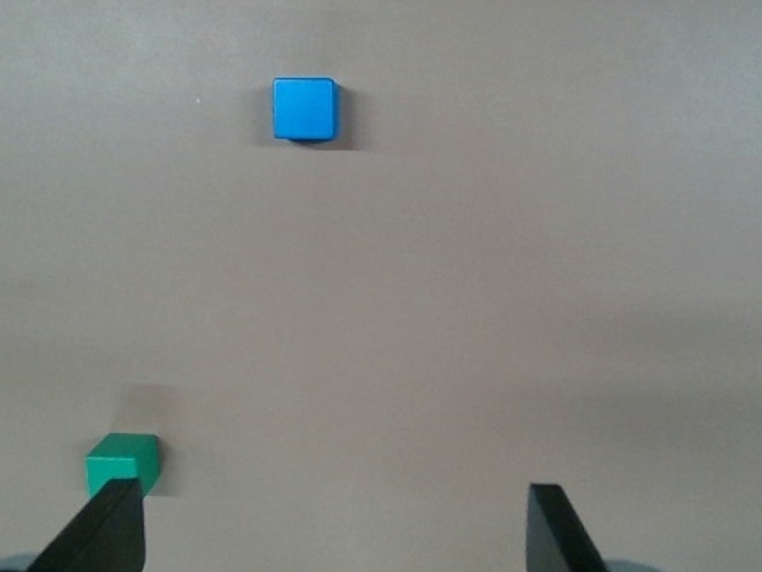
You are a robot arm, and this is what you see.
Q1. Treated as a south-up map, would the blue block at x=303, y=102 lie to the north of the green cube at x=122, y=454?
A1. No.

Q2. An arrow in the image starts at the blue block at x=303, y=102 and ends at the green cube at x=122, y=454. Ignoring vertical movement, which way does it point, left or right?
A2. Left.

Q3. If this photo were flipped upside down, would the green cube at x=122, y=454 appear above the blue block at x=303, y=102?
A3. Yes.

